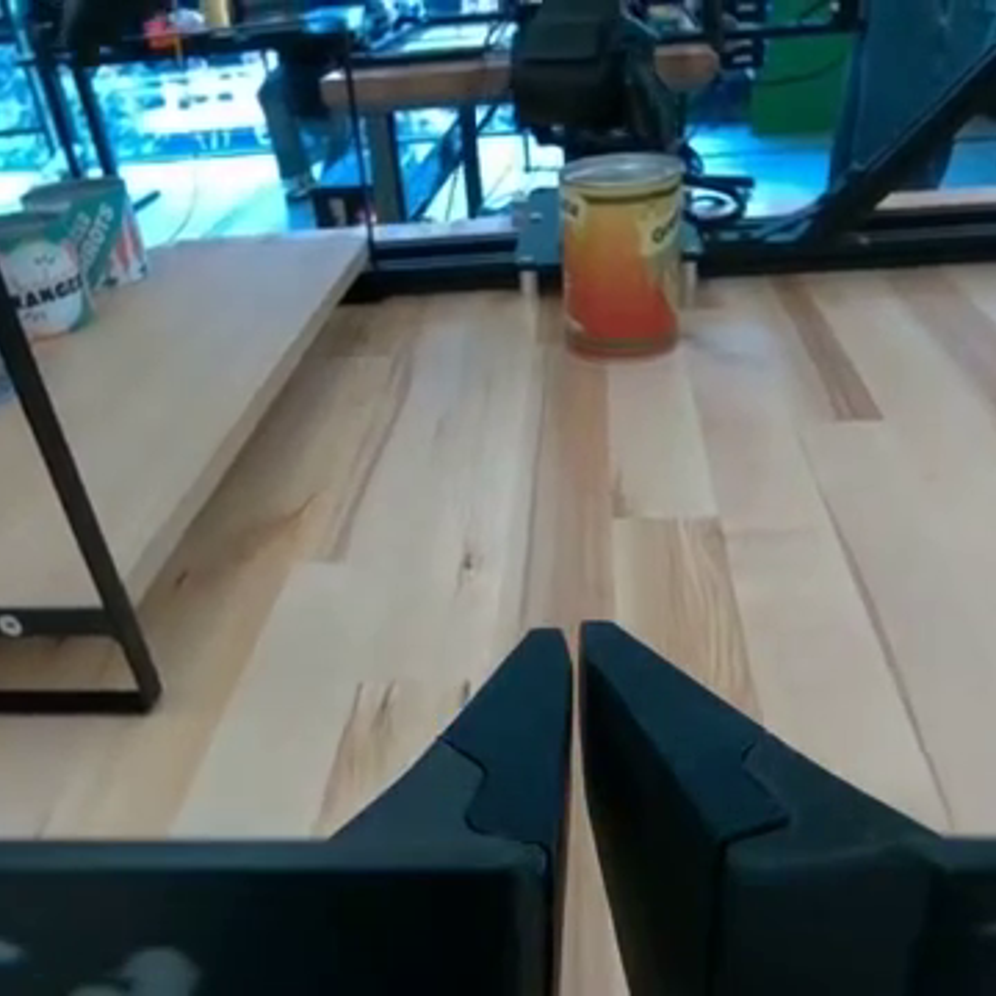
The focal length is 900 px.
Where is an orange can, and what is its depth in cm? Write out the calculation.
Pixel: (621, 189)
Endpoints: (621, 156), (621, 352)
Size in pixels = 352 - 156 = 196 px
Actual size ≈ 10.5 cm
Distance from the camera = focal length * actual size / size in pixels = 900 * 10.5 / 196 = 48.2 cm
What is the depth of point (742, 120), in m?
3.411
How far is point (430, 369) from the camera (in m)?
0.526
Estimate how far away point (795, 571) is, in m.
0.340
